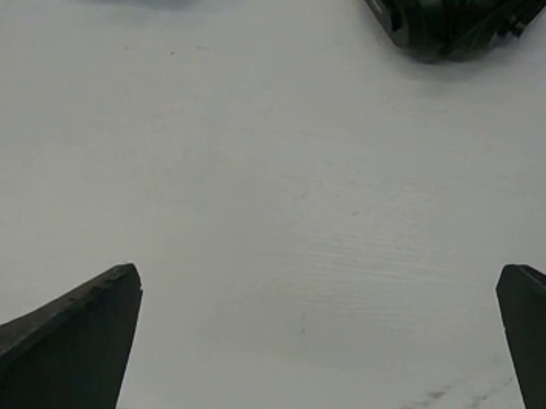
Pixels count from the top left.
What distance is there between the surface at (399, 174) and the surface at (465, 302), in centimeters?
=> 10.1 cm
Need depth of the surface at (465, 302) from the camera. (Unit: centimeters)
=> 40.5 cm
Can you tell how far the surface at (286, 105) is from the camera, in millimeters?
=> 459 mm
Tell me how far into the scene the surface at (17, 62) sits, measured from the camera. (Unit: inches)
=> 19.5 in
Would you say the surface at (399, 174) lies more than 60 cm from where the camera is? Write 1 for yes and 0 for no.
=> 0
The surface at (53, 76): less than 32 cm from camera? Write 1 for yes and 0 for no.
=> 0
